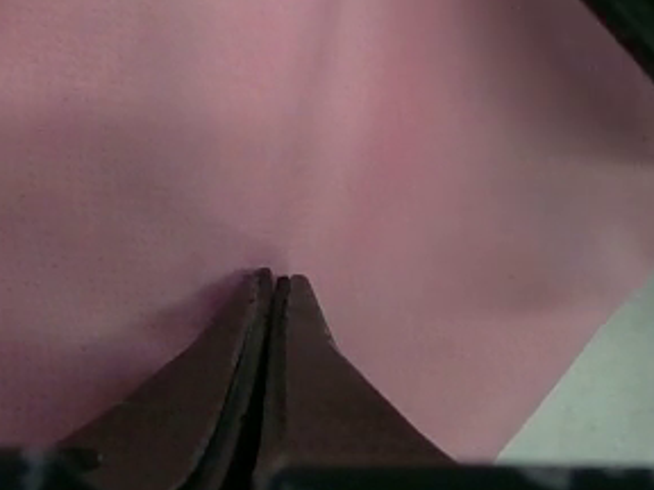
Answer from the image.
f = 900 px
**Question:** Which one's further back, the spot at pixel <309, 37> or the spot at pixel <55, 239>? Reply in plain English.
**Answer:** The spot at pixel <309, 37> sits farther back.

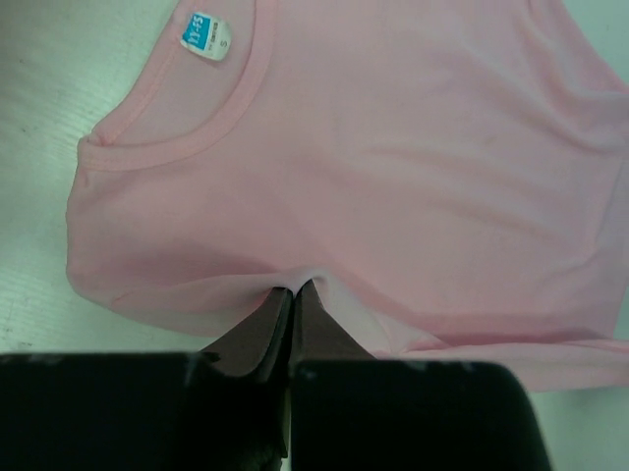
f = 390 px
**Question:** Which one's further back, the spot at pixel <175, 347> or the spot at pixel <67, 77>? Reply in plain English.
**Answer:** The spot at pixel <175, 347> sits farther back.

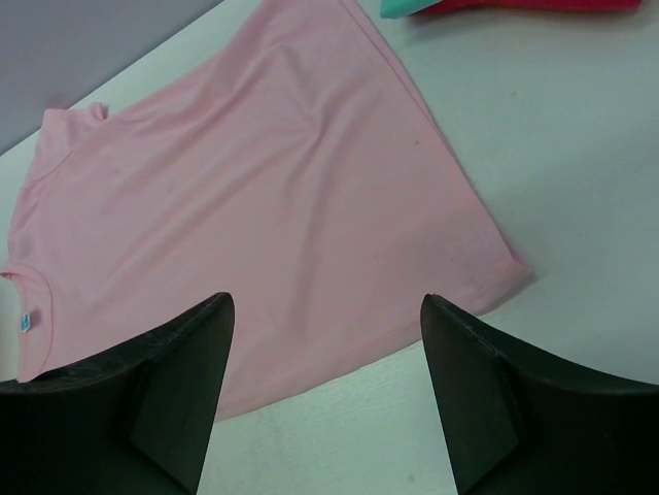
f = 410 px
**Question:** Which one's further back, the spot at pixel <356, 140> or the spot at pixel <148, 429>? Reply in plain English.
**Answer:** The spot at pixel <356, 140> sits farther back.

